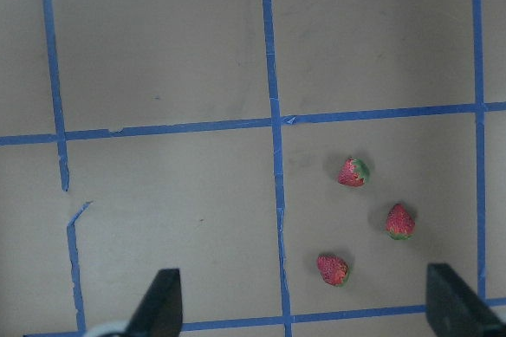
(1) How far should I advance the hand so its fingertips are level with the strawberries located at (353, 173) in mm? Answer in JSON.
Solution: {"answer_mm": 279}
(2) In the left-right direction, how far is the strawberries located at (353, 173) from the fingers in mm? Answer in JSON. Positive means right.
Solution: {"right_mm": 75}
